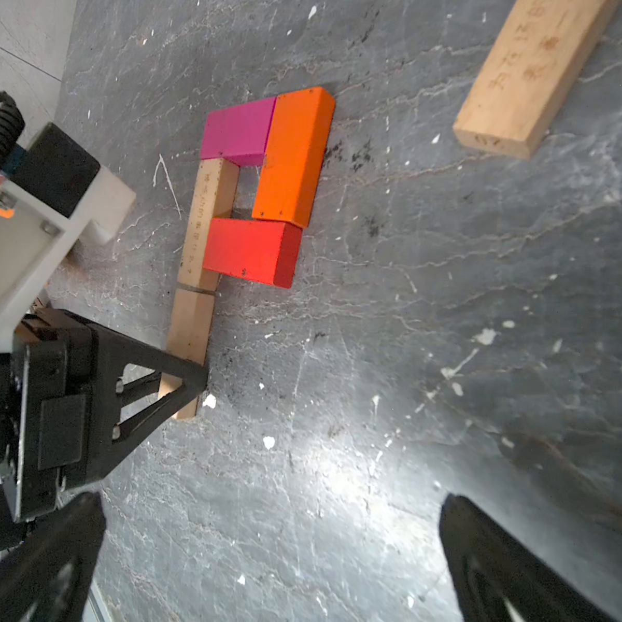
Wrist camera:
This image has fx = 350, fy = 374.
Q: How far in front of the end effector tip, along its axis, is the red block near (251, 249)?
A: 4.7 inches
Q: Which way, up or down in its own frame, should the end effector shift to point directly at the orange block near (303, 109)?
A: up
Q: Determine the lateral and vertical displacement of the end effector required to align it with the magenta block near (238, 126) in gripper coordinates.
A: left 1.0 inches, then up 3.4 inches
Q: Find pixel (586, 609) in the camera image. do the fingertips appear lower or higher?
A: higher
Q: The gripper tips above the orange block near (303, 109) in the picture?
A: no
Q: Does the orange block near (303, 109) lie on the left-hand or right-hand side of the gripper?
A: right
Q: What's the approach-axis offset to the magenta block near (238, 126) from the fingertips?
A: 6.5 inches
